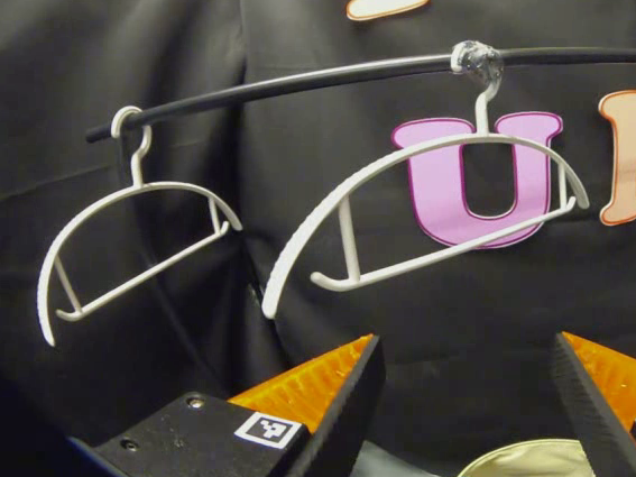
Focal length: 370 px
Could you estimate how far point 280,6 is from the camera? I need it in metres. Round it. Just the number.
0.61
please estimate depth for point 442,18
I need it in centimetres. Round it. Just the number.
50
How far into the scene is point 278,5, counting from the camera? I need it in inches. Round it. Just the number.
24
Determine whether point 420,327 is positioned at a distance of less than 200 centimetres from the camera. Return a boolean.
true
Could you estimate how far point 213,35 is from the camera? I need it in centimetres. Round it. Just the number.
58
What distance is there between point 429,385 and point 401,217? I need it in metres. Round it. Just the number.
0.45
